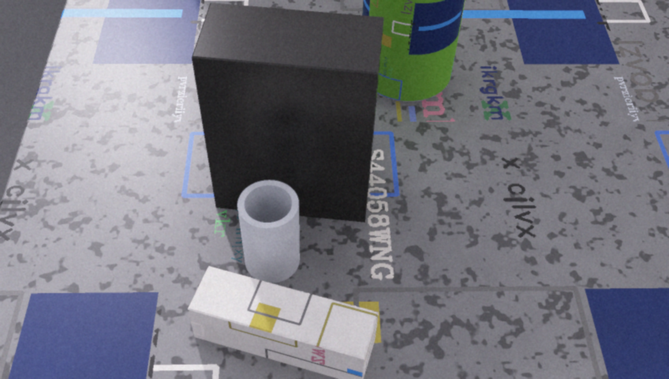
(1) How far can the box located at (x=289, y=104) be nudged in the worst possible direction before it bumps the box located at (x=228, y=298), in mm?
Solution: 68 mm
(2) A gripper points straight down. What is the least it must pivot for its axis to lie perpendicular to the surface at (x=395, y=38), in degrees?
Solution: 90 deg
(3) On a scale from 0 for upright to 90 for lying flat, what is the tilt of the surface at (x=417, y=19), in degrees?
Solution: 0 deg
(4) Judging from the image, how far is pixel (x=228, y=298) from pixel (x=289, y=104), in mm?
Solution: 117 mm
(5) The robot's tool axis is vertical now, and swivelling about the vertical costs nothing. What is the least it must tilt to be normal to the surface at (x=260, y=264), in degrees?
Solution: 89 deg
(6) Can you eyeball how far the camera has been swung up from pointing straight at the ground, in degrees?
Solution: 39 deg
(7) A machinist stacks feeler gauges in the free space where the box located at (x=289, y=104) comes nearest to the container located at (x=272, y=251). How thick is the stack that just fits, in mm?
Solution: 19 mm
